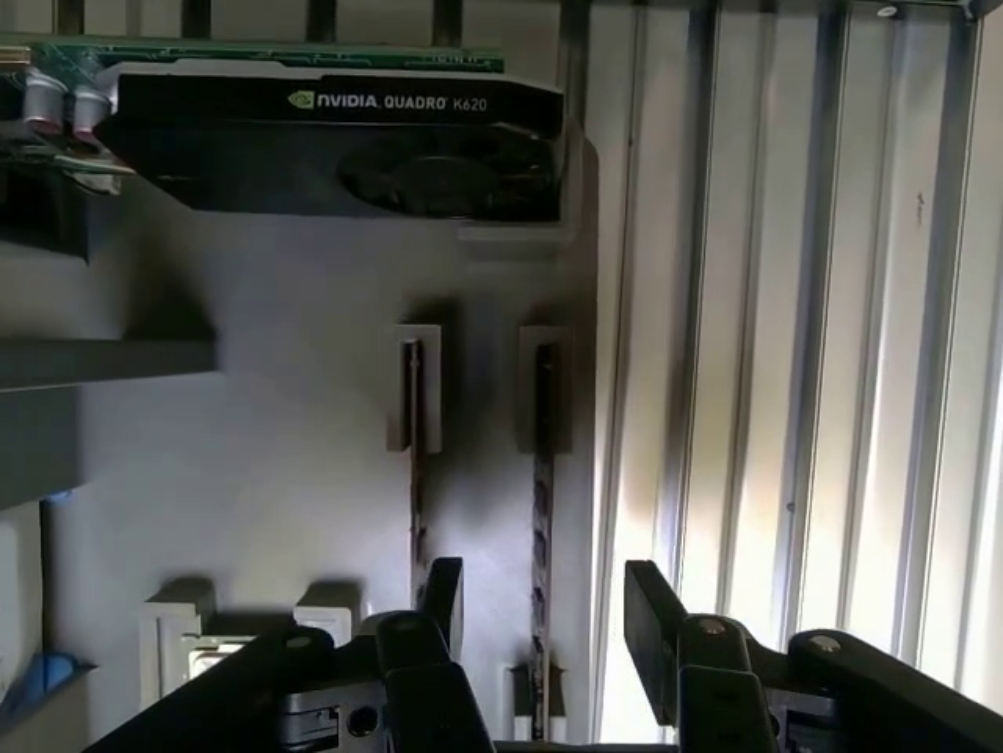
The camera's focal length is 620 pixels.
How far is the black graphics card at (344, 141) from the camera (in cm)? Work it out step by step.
Real size ~ 9.0 cm
Edges: (94, 131), (561, 151)
Size in the image = sqrt((561 - 94)**2 + (151 - 131)**2) = 467 px
Distance = focal length * real size / size in the image = 620 * 9.0 / 467 = 11.9 cm
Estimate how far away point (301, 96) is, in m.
0.112
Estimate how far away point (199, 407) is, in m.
0.189
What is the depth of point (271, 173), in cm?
13.4
